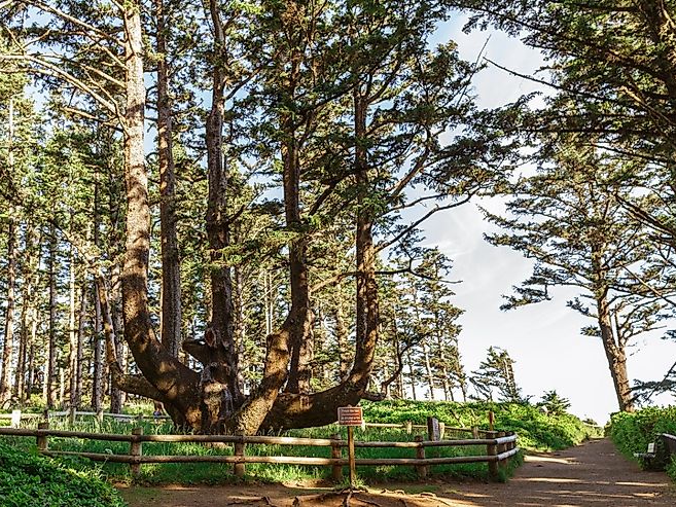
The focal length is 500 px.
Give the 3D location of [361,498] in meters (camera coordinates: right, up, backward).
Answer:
(0.37, -3.87, -7.92)

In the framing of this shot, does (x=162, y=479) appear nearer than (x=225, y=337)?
Yes

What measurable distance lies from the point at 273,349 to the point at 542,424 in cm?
1574

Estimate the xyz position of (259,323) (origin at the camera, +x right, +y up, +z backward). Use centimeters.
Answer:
(-600, -535, -3824)

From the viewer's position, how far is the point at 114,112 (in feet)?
40.5

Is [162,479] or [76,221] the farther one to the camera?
[76,221]

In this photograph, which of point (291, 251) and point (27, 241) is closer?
point (291, 251)

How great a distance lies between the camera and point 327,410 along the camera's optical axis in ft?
40.0

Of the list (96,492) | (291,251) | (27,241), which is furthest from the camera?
(27,241)

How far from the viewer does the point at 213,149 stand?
13.5 metres

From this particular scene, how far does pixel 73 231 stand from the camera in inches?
859

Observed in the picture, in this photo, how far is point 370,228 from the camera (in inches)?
560

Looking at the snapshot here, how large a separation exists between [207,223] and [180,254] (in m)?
2.50

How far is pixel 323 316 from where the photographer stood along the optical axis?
38.8 m

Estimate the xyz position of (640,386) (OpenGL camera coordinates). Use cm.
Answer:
(601, -264, -1004)

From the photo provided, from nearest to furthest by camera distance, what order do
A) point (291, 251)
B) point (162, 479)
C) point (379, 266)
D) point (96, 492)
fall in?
1. point (96, 492)
2. point (162, 479)
3. point (291, 251)
4. point (379, 266)

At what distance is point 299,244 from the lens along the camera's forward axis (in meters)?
11.2

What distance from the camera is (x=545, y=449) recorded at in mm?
19400

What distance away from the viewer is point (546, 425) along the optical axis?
22119mm

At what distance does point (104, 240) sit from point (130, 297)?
16.7m

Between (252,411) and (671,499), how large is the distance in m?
8.16

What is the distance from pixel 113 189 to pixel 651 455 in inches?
818

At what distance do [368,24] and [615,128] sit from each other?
6676mm
